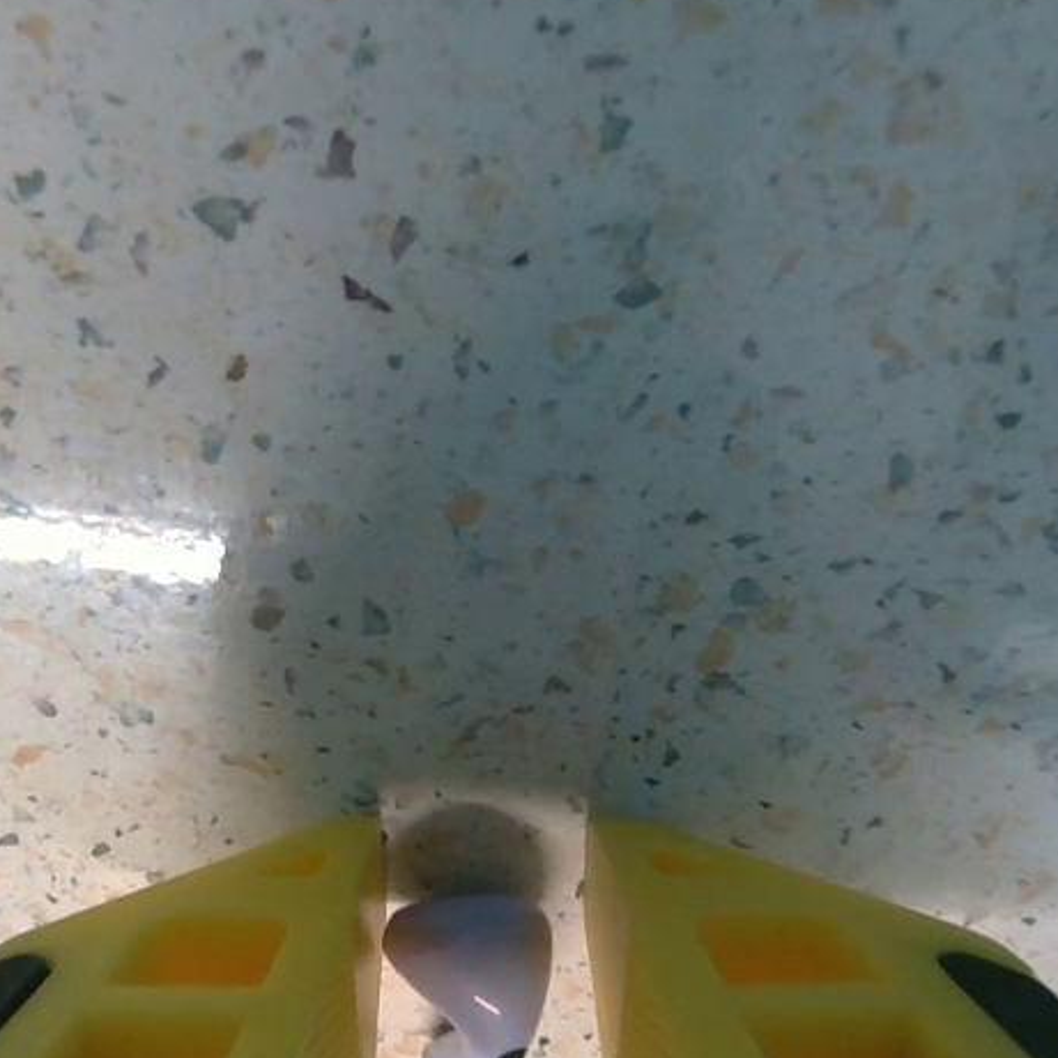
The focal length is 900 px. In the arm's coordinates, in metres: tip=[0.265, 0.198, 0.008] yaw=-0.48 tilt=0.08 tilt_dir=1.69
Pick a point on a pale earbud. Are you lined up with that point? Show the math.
Pale earbud: pixel (472, 953)
Going straight down, the gripper lands at: (485, 861)
Error right in the picture ~ -0.001 m
Error up in the picture ~ -0.003 m
Picture right, in the arm's axes = (cos(yaw), sin(yaw)) = (cos(-0.48), sin(-0.48)) = (0.887, -0.462)
Picture up, in the arm's axes = (-sin(yaw), cos(yaw)) = (0.462, 0.887)
Move = error right * picture right + error up * picture up = -0.001 * (0.887, -0.462) + (-0.003) * (0.462, 0.887) = (-0.002, -0.002) m
New position = tip + move = (0.265, 0.198) + (-0.002, -0.002) = (0.263, 0.196) m
Length of the move = sqrt((-0.002)**2 + (-0.002)**2) = 0.003 m
Lined up (within 0.02 m)? 0.003 < 0.02, so yes
